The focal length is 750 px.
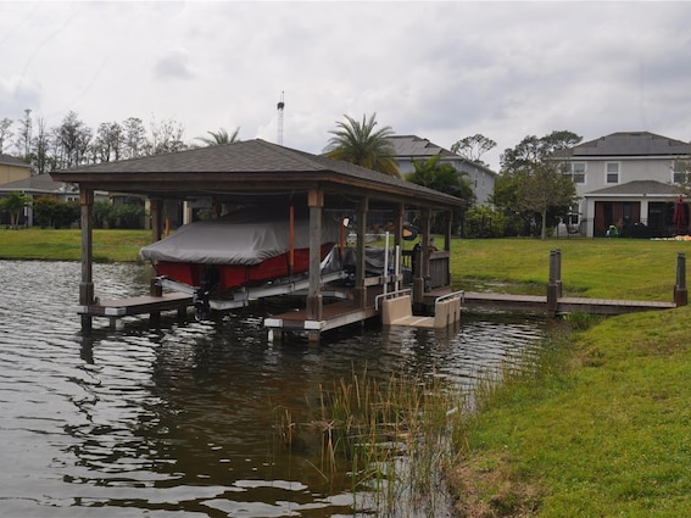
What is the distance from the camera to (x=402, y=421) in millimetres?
9611

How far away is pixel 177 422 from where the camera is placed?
403 inches

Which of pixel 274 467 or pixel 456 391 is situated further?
pixel 456 391

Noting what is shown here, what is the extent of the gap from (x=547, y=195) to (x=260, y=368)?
38.2 m

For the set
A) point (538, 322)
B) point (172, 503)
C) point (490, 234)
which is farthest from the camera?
point (490, 234)

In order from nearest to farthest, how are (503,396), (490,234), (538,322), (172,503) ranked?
(172,503)
(503,396)
(538,322)
(490,234)

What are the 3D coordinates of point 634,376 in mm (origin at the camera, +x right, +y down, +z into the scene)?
(4320, 1750, 11063)

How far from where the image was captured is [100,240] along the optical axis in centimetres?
5352

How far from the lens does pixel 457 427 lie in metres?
9.22

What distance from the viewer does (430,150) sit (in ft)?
208

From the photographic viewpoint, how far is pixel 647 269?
3110 cm

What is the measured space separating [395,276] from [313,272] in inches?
229

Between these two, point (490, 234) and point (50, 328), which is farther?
point (490, 234)

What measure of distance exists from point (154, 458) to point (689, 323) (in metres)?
11.9

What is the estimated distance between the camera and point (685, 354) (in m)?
12.2

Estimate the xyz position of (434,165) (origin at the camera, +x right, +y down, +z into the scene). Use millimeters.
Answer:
(6268, -6609, 52405)

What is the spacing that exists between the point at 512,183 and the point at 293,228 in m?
40.5

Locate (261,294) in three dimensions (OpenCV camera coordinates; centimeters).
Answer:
(-198, 83, 1764)

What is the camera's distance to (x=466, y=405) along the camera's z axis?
10.8 m

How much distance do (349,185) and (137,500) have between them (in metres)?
10.6

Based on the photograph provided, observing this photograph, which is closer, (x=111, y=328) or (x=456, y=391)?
(x=456, y=391)

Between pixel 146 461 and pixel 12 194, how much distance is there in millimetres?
58554

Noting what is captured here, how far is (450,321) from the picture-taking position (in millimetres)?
20254
